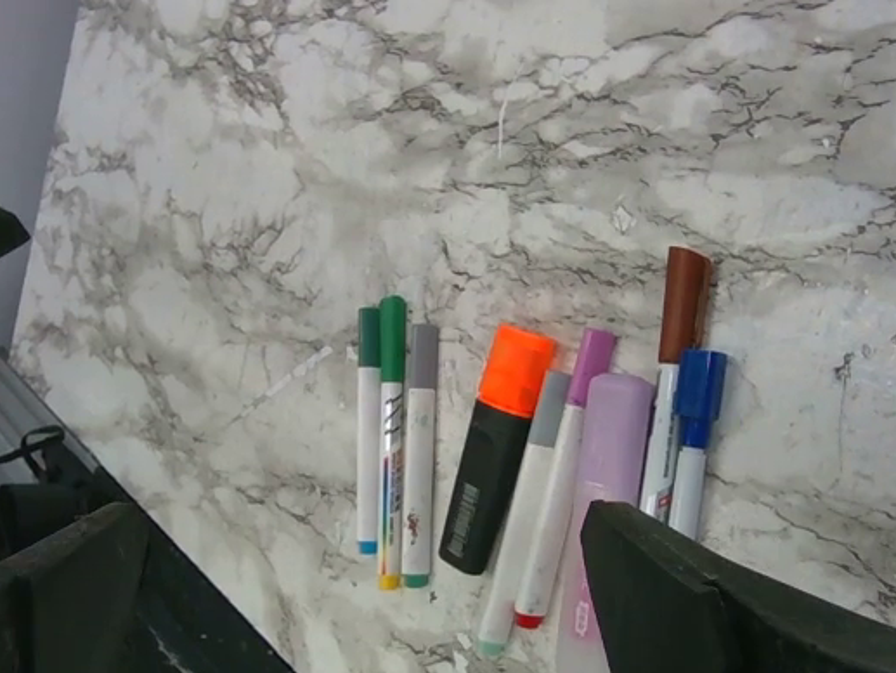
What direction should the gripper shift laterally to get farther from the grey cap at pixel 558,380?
left
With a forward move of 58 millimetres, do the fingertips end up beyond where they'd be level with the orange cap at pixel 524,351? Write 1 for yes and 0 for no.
0
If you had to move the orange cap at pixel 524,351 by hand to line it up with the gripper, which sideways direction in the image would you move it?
left
